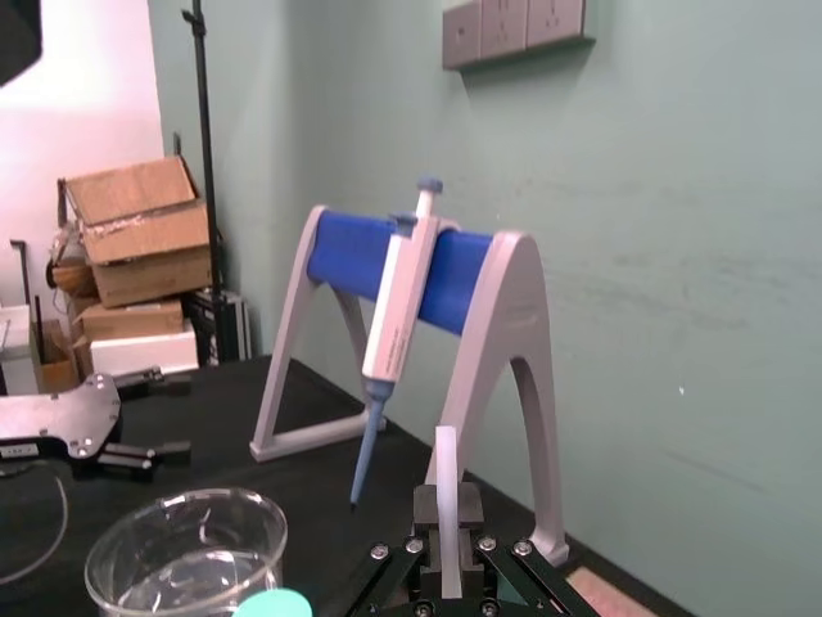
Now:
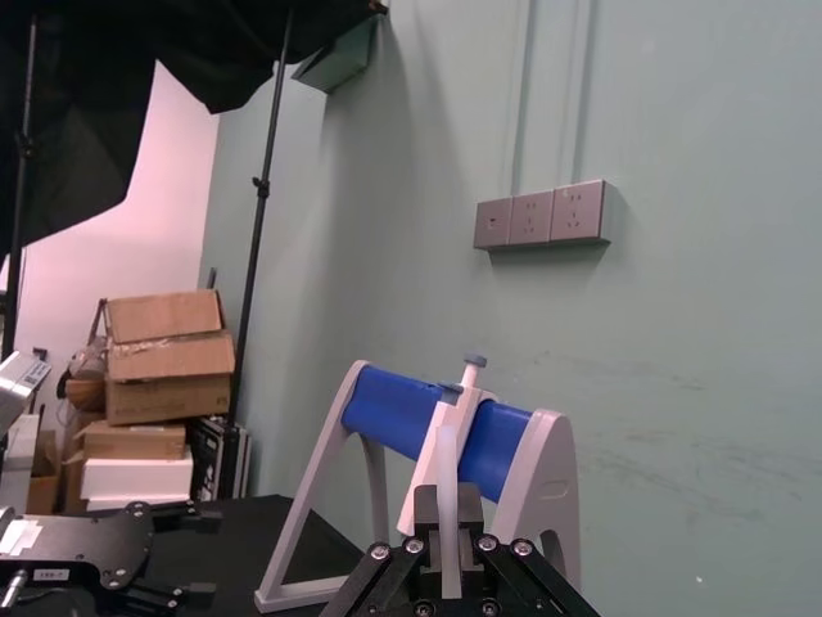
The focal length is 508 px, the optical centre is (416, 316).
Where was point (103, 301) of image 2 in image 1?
[61, 181]
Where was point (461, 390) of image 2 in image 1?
[415, 220]
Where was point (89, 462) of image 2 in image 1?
[93, 344]
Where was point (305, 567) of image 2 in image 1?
[299, 417]
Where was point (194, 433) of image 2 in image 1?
[191, 307]
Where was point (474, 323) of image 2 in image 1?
[451, 157]
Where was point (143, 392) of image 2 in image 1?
[129, 272]
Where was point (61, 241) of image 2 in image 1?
[0, 119]
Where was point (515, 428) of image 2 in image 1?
[477, 256]
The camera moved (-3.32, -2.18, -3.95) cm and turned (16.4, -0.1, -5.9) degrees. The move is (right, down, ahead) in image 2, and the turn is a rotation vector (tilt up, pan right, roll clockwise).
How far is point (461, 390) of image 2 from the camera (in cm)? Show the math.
Same point in image 1: (415, 220)
Lens distortion: small
Corrected for the turn = (415, 220) rotated by (-16.4, 0.1, 5.9) degrees = (418, 367)
Shift in x = 418 - 461 = -43 px
Pixels from centre = 418 - 416 = 2 px
Depth = (focal length * move right - pixels from centre * move ahead) / shift = (508 * (-3.32) - 2 * (-3.95)) / (-43) = (-1686.56 - (-7.9)) / (-43) = -1678.66 / (-43) = 39.0 cm
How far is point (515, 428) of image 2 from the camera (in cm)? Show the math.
Same point in image 1: (477, 256)
Lens distortion: small
Corrected for the turn = (477, 256) rotated by (-16.4, 0.1, 5.9) degrees = (477, 409)
Shift in x = 477 - 515 = -38 px
Pixels from centre = 477 - 416 = 61 px
Depth = (focal length * move right - pixels from centre * move ahead) / shift = (508 * (-3.32) - 61 * (-3.95)) / (-38) = (-1686.56 - (-240.95)) / (-38) = -1445.61 / (-38) = 38.0 cm
